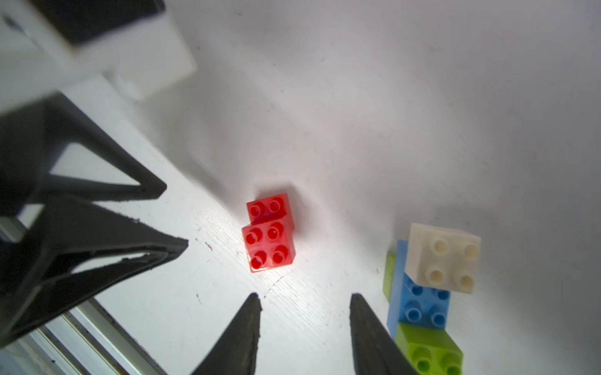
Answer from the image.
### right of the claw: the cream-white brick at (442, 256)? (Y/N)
Y

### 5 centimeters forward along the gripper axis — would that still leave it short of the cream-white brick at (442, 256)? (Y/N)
N

